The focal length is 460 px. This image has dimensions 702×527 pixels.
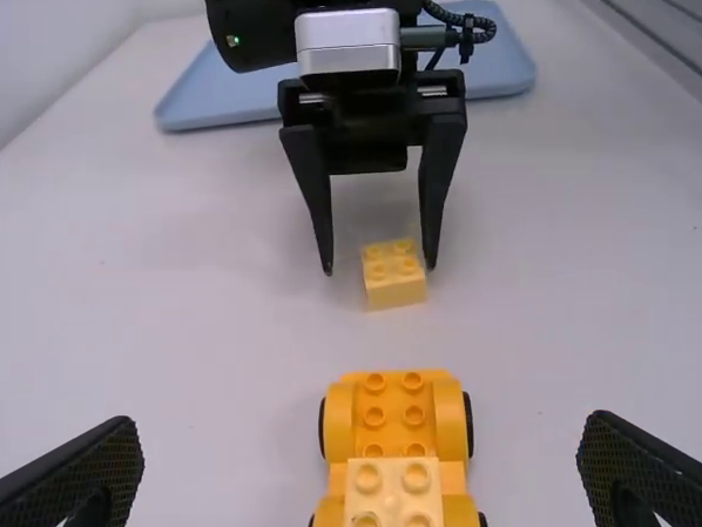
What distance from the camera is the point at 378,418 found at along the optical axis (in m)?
0.19

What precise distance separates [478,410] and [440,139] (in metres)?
0.13

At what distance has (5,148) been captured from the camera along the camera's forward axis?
49.0 cm

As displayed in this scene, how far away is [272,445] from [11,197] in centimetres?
36.3

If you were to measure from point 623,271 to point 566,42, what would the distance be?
365 mm

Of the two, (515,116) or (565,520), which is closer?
(565,520)

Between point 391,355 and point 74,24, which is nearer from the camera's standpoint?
point 391,355

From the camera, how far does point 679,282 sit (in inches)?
9.61

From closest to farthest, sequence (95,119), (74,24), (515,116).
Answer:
(515,116) → (95,119) → (74,24)

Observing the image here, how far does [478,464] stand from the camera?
0.19 m

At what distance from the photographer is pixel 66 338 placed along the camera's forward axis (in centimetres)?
27.4

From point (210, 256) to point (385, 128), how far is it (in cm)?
15.3

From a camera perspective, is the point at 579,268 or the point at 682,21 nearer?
the point at 579,268

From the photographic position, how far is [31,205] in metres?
0.39

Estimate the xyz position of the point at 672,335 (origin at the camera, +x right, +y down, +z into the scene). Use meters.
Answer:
(0.159, 0.035, 0.221)

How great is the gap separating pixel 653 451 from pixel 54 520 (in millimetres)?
94

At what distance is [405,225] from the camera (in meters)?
0.31

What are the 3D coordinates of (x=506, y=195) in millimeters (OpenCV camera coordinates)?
(109, -48, 320)

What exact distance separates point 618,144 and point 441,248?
0.587 ft

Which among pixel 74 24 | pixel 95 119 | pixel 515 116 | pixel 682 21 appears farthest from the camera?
pixel 74 24

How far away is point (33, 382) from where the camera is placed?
253 mm

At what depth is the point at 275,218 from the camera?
0.34m

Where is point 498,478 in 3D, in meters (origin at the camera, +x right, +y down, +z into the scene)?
(0.060, 0.088, 0.184)
